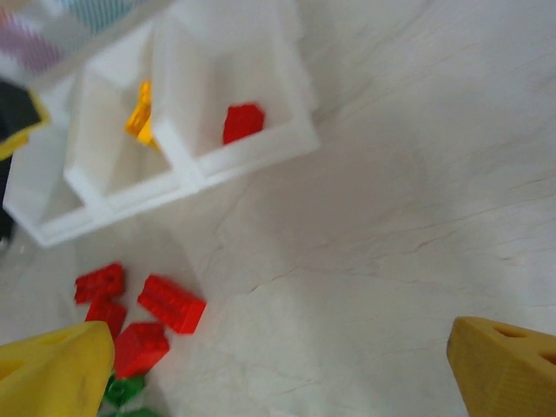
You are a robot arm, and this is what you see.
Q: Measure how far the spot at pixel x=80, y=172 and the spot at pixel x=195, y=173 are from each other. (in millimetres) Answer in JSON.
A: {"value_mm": 126}
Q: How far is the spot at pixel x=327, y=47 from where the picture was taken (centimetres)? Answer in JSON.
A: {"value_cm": 32.5}
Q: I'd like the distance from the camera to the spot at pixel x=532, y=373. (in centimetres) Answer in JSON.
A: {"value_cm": 6.5}
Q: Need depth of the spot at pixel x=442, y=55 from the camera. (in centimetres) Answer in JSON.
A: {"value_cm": 26.9}
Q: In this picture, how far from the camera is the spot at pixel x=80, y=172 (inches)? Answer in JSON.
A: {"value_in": 13.2}
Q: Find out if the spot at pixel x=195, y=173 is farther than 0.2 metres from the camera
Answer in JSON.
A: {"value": true}
